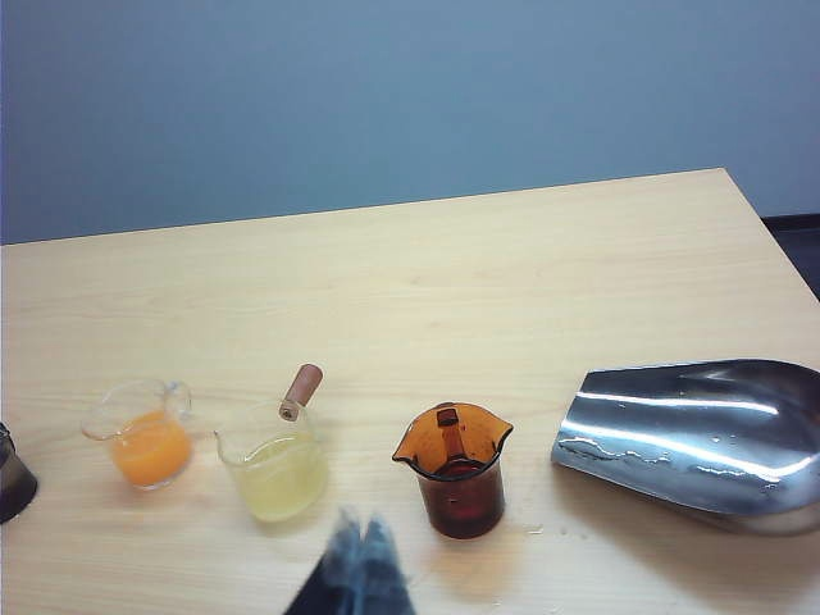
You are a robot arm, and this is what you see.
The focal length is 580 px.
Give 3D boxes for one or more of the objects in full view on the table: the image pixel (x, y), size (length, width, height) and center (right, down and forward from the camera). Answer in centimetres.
1. glass pitcher with orange liquid: [454, 450], [6.0, 5.8, 6.0], [3.0, 10.1, 35.5] cm

